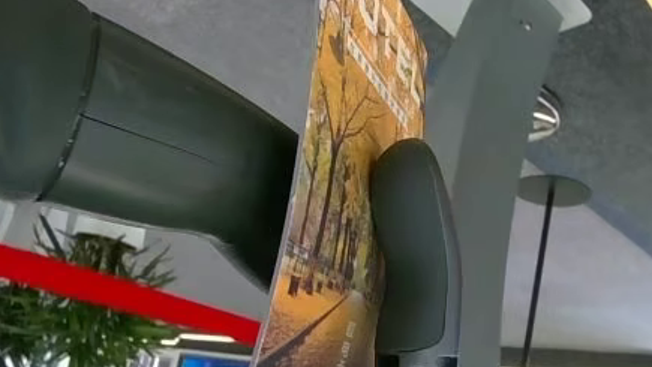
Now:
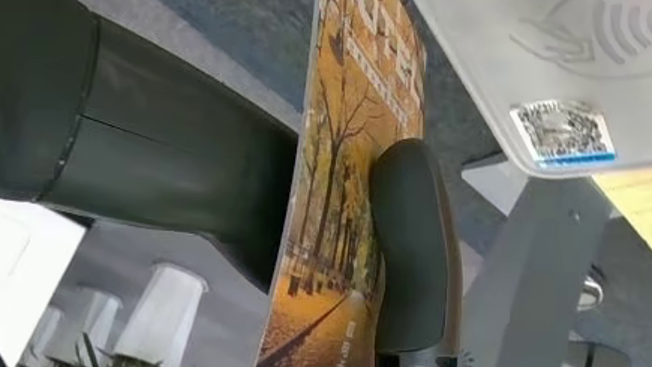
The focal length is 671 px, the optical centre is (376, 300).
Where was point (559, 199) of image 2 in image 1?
[509, 10]
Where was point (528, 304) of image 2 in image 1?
[481, 121]
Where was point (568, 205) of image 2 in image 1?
[518, 16]
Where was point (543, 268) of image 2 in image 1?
[494, 84]
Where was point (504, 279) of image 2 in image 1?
[455, 97]
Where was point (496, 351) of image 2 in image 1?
[451, 168]
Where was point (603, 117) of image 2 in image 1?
out of view
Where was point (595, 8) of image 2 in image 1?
out of view
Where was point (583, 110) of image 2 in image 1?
out of view
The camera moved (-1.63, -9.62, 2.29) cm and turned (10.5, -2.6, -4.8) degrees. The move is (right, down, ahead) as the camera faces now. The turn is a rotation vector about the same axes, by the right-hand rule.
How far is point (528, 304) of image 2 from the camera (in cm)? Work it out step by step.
Same point in image 1: (481, 121)
Lens distortion: small
Corrected for the turn = (481, 121) rotated by (-10.5, 2.6, 4.8) degrees = (518, 257)
Disparity in y = 257 - 304 = -47 px
Pixels from centre = 257 - 300 = -43 px
Depth = (focal length * move down - pixels from centre * move ahead) / disparity = (671 * (-9.62) - (-43) * 2.29) / (-47) = (-6455.02 - (-98.47)) / (-47) = -6356.55 / (-47) = 135.2 cm
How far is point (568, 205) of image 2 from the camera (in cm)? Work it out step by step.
Same point in image 1: (518, 16)
Lens distortion: small
Corrected for the turn = (518, 16) rotated by (-10.5, 2.6, 4.8) degrees = (559, 163)
Disparity in y = 163 - 205 = -42 px
Pixels from centre = 163 - 300 = -137 px
Depth = (focal length * move down - pixels from centre * move ahead) / disparity = (671 * (-9.62) - (-137) * 2.29) / (-42) = (-6455.02 - (-313.73)) / (-42) = -6141.29 / (-42) = 146.2 cm
